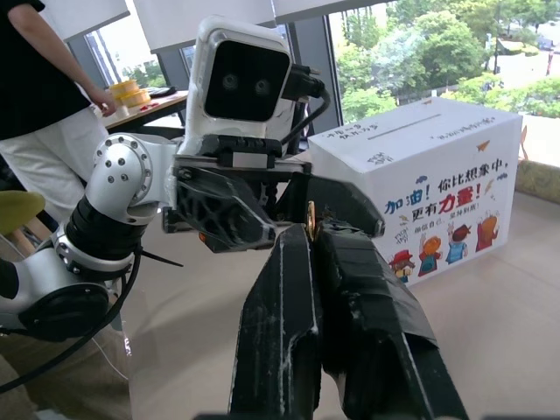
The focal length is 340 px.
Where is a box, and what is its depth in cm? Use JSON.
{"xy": [432, 161], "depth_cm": 34.9}
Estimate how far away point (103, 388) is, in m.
0.848
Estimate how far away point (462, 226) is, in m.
0.383
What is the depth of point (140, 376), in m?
0.322
